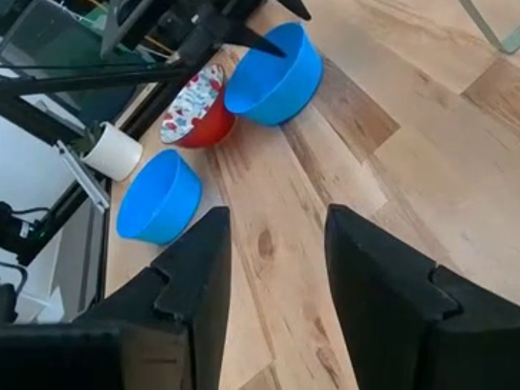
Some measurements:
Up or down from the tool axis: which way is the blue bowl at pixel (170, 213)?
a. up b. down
b
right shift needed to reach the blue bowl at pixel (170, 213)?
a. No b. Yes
a
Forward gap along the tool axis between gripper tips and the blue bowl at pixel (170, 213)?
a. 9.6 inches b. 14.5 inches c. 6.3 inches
b
